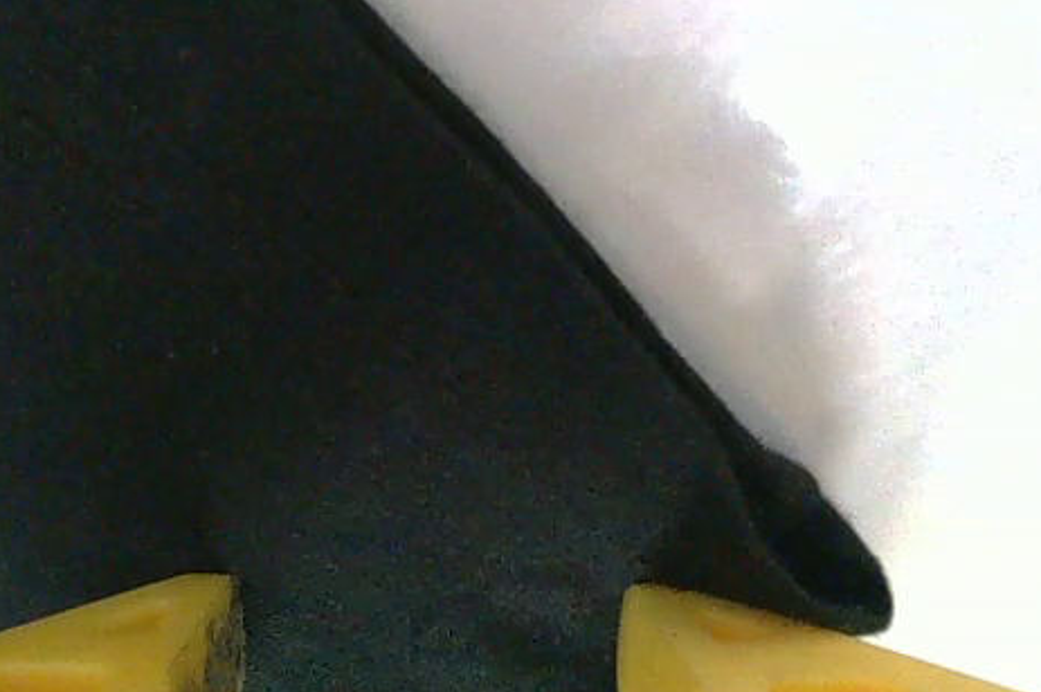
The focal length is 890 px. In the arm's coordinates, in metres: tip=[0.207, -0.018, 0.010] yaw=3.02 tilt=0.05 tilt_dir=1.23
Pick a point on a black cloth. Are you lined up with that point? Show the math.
Black cloth: at (122, 270)
Where the gripper would land: (433, 619)
Offset right in the picture ~ -0.026 m
Offset up in the picture ~ 0.042 m
Picture right, in the arm's axes = (cos(yaw), sin(yaw)) = (cos(3.02), sin(3.02)) = (-0.993, 0.121)
Picture up, in the arm's axes = (-sin(yaw), cos(yaw)) = (-0.121, -0.993)
Move = offset right * picture right + offset up * picture up = -0.026 * (-0.993, 0.121) + 0.042 * (-0.121, -0.993) = (0.021, -0.045) m
New position = tip + move = (0.207, -0.018) + (0.021, -0.045) = (0.228, -0.063) m
Distance to move = sqrt(0.021**2 + (-0.045)**2) = 0.050 m
Lined up (within 0.02 m)? 0.050 >= 0.02, so no
